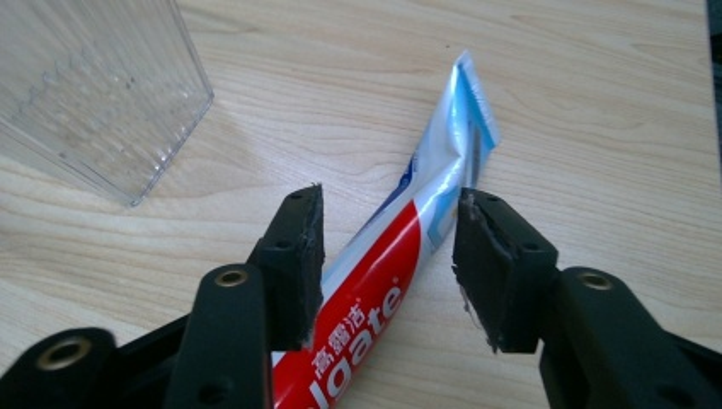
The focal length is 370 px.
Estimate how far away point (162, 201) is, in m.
0.186
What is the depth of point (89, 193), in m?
0.188
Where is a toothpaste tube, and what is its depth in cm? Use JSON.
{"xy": [387, 253], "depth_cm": 13.4}
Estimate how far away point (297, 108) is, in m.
0.209
